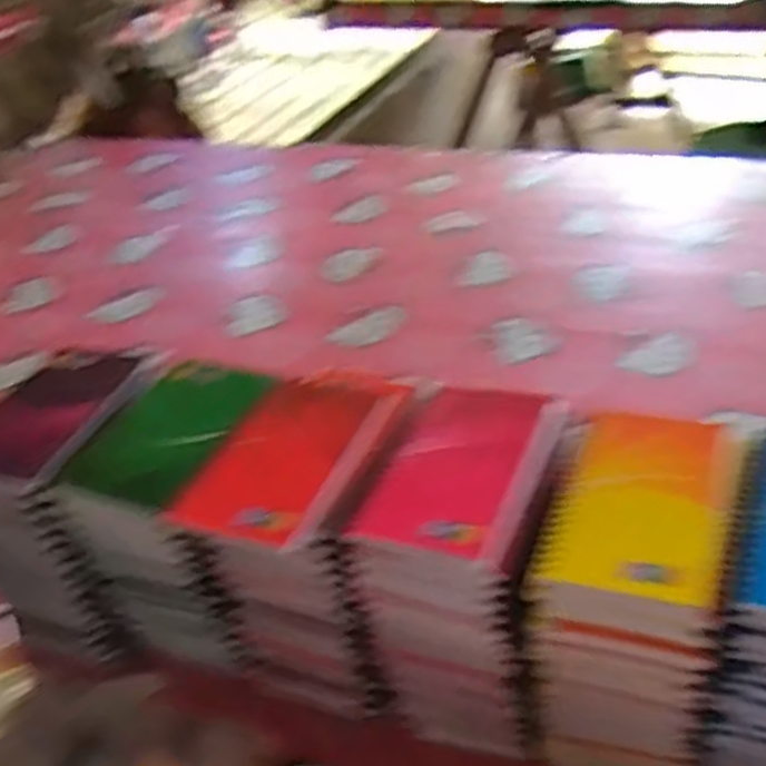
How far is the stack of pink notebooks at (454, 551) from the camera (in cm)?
53.3
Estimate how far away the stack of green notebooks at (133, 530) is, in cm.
58.4
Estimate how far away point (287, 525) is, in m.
0.51
